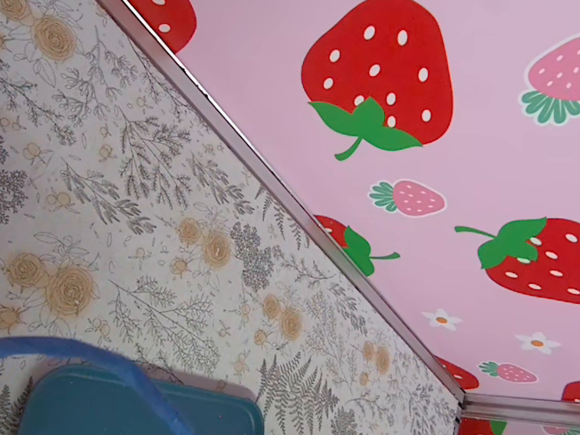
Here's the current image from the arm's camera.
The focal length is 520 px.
A string stretched from the point at (522,396) to the point at (520,275) would measure 343 mm.
From where the picture was taken, the point at (487,24) is about 422 mm away.
The depth of the point at (527,204) is 558 mm.
In this image, the depth of the point at (202,396) is roughly 534 mm.
